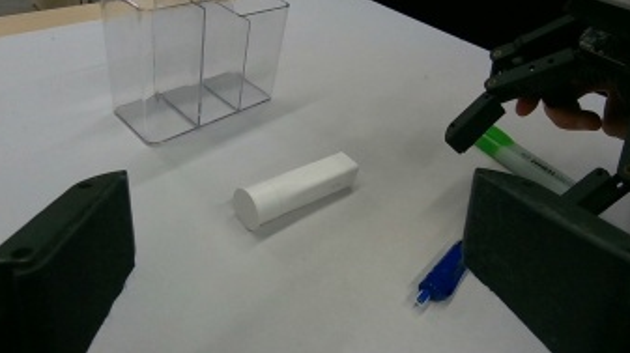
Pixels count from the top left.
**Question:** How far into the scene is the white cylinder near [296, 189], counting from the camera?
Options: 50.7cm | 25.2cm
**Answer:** 25.2cm

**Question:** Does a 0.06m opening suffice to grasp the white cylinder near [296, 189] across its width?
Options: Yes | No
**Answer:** Yes

